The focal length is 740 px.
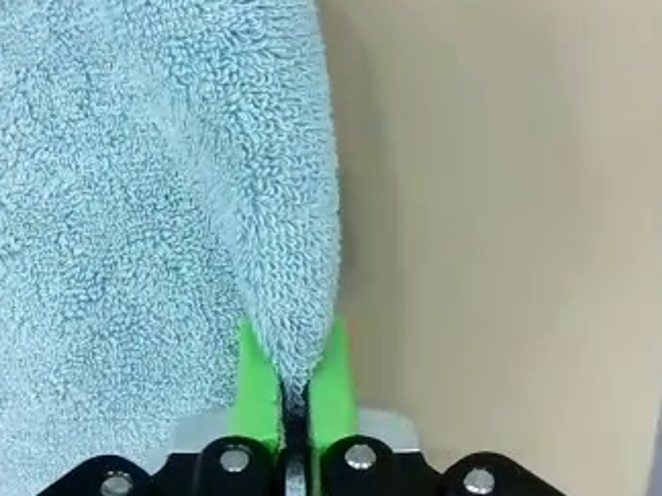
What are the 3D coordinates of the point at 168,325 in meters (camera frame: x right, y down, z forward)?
(-0.034, 0.017, 0.153)

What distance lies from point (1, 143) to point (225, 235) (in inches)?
2.14

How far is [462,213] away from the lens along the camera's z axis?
0.181 m

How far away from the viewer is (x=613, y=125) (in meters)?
0.176

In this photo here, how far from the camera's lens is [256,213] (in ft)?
0.436

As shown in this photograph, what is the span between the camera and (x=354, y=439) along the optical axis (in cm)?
11.1

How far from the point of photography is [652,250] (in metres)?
0.182

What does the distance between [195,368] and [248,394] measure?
1.32 inches

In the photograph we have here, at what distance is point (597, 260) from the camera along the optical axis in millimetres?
183

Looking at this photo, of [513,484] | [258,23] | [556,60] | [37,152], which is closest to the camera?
[513,484]

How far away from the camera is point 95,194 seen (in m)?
0.147

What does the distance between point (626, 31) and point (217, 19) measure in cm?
10.5

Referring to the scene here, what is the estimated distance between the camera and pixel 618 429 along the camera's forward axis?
0.631ft

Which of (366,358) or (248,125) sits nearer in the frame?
(248,125)

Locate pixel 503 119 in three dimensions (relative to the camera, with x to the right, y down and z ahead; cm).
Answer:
(4.2, -3.1, 17.6)

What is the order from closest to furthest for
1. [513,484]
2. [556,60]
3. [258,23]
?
[513,484] → [258,23] → [556,60]

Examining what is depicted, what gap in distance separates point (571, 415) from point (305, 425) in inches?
3.78

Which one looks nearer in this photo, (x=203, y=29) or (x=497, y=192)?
(x=203, y=29)

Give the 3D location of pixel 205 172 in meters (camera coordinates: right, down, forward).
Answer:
(-0.023, -0.014, 0.137)

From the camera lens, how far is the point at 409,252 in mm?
183

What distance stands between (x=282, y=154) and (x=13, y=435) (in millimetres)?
96

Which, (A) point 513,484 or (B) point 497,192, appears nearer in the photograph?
(A) point 513,484

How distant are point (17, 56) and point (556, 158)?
0.128m
